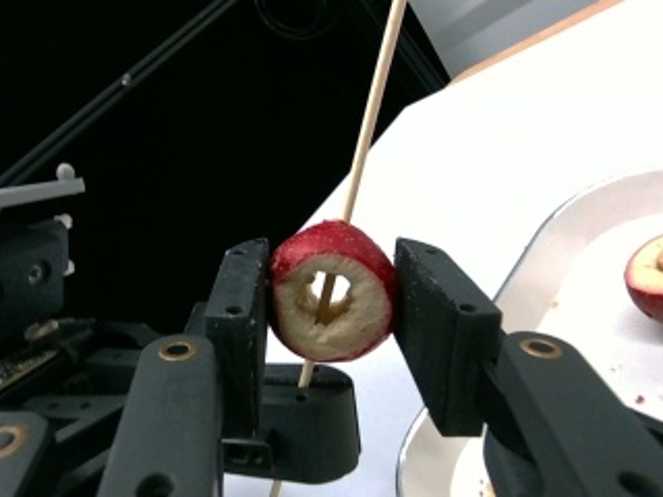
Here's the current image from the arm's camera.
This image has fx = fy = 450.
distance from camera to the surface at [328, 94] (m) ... 1.49
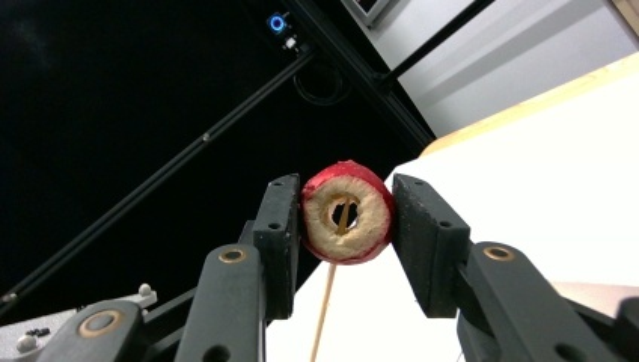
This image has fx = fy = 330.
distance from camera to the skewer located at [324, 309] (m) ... 0.38
